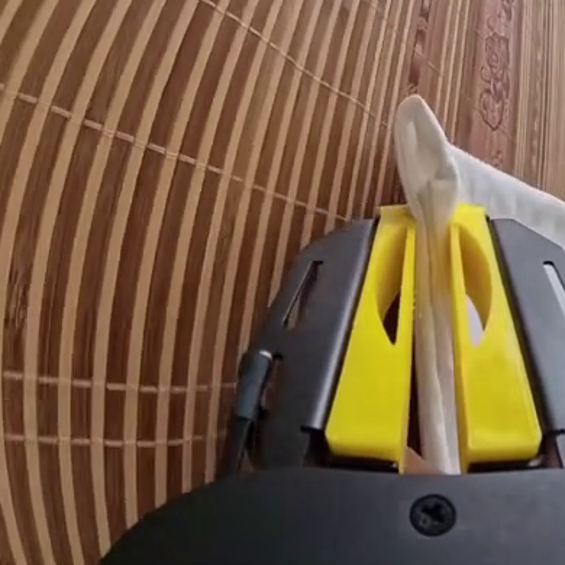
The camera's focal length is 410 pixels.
Q: What's the depth to the surface at 144,402? A rough figure will do.
A: 199mm
Q: From this vantage point, how far off is the surface at 142,199? A rough figure will do.
A: 187mm
Q: Of the surface at 202,444 and the surface at 477,65, which is a longer way from the camera?
A: the surface at 477,65
Q: How far is the surface at 252,91 from me, looking through this camera? A rough figure will do.
A: 210mm
Q: how far away is the surface at 212,396 from the camera in this shot
A rough figure will do.
A: 220mm
Q: Estimate the distance that separates the surface at 212,396 and the surface at 202,444. A rough figure will do.
A: 27mm
Q: Guess how far the surface at 187,262 is from the lens. A rough figure will do.
A: 204mm
